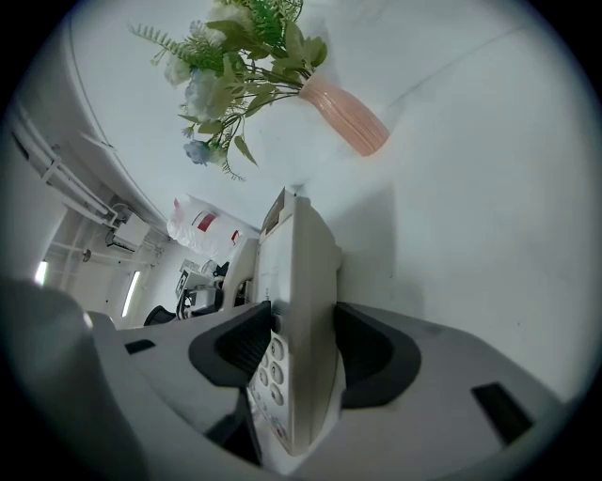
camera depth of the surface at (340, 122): 154 mm
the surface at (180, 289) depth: 206 mm
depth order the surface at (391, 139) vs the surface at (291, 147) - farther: the surface at (291, 147)
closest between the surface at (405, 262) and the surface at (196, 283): the surface at (405, 262)
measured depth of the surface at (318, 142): 307 mm
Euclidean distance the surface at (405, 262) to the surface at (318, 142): 332 mm
